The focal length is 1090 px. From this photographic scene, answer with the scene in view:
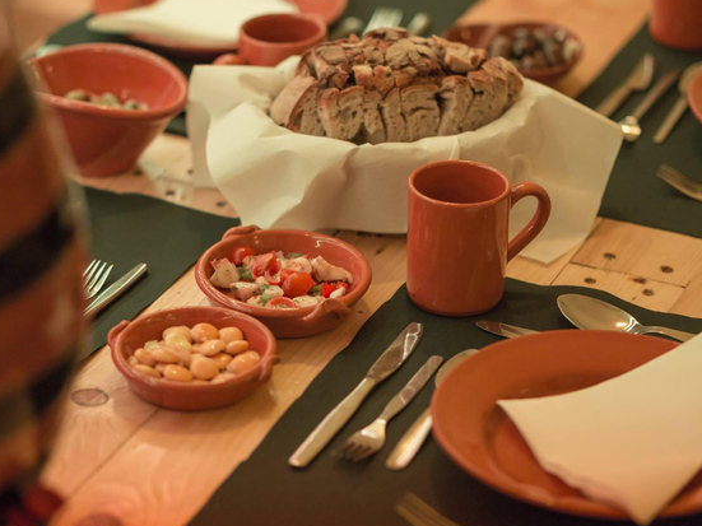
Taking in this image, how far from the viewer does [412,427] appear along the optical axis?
86 cm

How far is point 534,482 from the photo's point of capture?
0.78 m

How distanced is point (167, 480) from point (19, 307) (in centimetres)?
33

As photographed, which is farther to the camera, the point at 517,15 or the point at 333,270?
the point at 517,15

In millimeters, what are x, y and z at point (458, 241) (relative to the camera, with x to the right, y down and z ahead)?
(95, -19, 974)

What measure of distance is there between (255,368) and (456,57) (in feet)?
1.49

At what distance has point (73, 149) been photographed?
4.06 ft

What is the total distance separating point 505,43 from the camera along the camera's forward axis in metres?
1.43

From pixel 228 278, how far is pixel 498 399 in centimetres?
29

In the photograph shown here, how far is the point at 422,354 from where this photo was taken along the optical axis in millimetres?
956

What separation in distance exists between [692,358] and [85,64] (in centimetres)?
83

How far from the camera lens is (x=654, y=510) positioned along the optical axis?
73 centimetres

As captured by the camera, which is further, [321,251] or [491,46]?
[491,46]

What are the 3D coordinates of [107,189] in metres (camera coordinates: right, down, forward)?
(-0.28, -0.09, 1.25)

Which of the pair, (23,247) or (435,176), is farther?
(435,176)

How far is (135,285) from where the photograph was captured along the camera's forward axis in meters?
1.06

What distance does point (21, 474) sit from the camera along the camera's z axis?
0.58 meters

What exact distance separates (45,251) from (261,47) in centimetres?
83

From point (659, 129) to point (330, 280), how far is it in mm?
563

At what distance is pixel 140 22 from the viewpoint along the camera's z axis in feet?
4.93

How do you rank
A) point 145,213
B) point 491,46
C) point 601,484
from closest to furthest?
1. point 601,484
2. point 145,213
3. point 491,46

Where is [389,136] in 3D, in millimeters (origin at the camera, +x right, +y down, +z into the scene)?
(40, -131, 1132)

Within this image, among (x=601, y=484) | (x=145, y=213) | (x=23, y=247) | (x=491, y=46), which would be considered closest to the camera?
(x=23, y=247)
